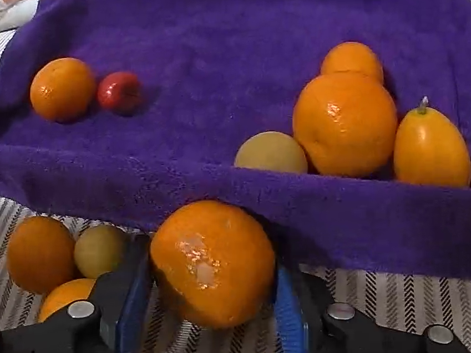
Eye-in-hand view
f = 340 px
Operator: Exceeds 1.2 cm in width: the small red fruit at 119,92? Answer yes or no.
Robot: yes
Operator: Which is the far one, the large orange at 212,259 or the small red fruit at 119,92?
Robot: the small red fruit
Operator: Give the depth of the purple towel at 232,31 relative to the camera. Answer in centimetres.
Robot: 22.6 cm
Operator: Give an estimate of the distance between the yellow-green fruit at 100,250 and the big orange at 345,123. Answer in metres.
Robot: 0.100 m
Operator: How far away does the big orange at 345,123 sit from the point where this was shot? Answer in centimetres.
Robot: 11.3 cm
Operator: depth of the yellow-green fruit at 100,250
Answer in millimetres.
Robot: 119 mm
